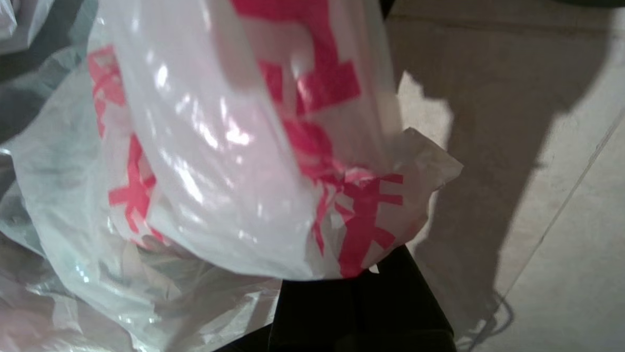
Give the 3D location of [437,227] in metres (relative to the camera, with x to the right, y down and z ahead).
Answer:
(0.147, 0.061, 0.403)

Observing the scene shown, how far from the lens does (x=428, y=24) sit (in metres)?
0.29

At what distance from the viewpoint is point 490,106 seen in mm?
306

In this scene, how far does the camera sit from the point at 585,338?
41.2cm

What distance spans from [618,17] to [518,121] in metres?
0.10

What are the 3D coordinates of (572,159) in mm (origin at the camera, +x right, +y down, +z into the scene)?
(234, -15, 306)

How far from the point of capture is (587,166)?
30.4 centimetres

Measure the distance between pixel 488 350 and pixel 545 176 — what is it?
1.034 feet

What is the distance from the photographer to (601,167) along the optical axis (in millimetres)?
300

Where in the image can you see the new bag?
[224,165]

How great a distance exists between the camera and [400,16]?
289mm

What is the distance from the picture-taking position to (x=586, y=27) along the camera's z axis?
25.1cm

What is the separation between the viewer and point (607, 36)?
25.0cm

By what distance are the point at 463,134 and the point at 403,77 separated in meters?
0.08

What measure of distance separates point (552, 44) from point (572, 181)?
132 mm
